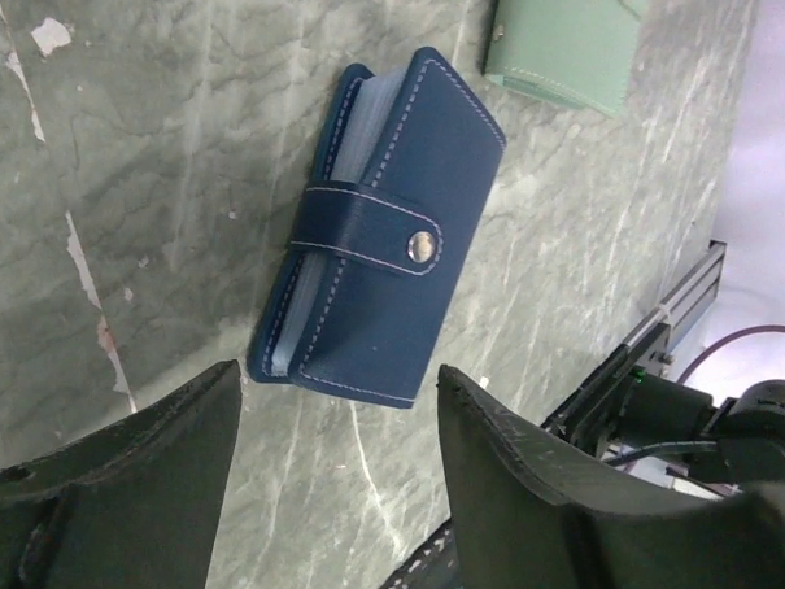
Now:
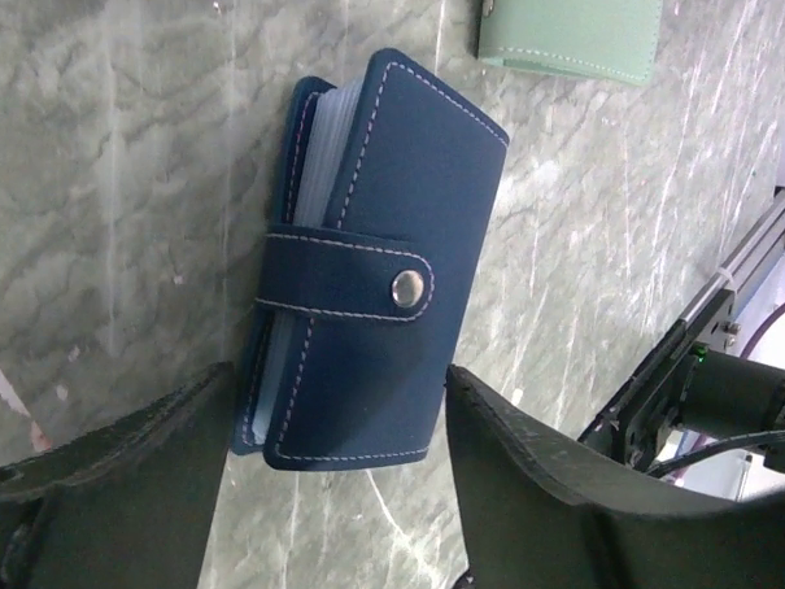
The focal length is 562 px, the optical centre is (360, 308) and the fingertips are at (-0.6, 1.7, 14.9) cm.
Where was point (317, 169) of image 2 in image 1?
[355, 140]
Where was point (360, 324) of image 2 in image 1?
[380, 271]
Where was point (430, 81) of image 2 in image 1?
[456, 80]
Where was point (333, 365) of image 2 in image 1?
[353, 304]
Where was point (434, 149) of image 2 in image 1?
[452, 138]
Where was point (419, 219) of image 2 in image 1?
[435, 193]
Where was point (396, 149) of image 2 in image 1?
[424, 131]
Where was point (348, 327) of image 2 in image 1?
[371, 272]
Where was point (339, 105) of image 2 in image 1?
[381, 89]
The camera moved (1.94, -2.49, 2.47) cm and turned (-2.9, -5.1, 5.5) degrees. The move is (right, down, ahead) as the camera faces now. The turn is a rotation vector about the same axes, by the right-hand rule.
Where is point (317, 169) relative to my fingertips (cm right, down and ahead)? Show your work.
Match in image 1: (355, 140)
Lens distortion: small
Corrected for the turn = (355, 140) rotated by (2.9, 5.1, -5.5) degrees = (388, 107)
Disparity in x = 388 − 317 = 71 px
Pixels from centre = 388 − 360 = 28 px
Depth = (focal length × move right − pixels from centre × move ahead) ÷ disparity = (562 × 1.94 − 28 × 2.47) ÷ 71 = (1090.28 − 69.16) ÷ 71 = 1021.12 ÷ 71 = 14.4 cm
Right of the camera = (x − centre x) × depth ÷ focal length = (317 − 360) × 14.4 ÷ 562 = -1.1 cm
Down from the camera = (y − centre y) × depth ÷ focal length = (169 − 308) × 14.4 ÷ 562 = -3.6 cm
Offset = (right, down, depth) − fingertips = (-1.1, -3.6, 14.4) − (-0.6, 1.7, 14.9) = (-0.5, -5.3, -0.5) cm
Between the fingers? no
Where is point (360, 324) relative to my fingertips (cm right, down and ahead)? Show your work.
Match in image 1: (380, 271)
Lens distortion: small
Corrected for the turn = (380, 271) rotated by (2.9, 5.1, -5.5) degrees = (425, 238)
Disparity in y = 238 − 324 = -86 px
Pixels from centre = 238 − 308 = -70 px
Depth = (focal length × move down − pixels from centre × move ahead) ÷ disparity = (562 × (-2.49) − (-70) × 2.47) ÷ (-86) = (-1399.38 − (-172.9)) ÷ (-86) = -1226.48 ÷ (-86) = 14.3 cm
Right of the camera = (x − centre x) × depth ÷ focal length = (360 − 360) × 14.3 ÷ 562 = 0.0 cm
Down from the camera = (y − centre y) × depth ÷ focal length = (324 − 308) × 14.3 ÷ 562 = 0.4 cm
Offset = (right, down, depth) − fingertips = (0.0, 0.4, 14.3) − (-0.6, 1.7, 14.9) = (0.6, -1.3, -0.6) cm
Between the fingers? maybe
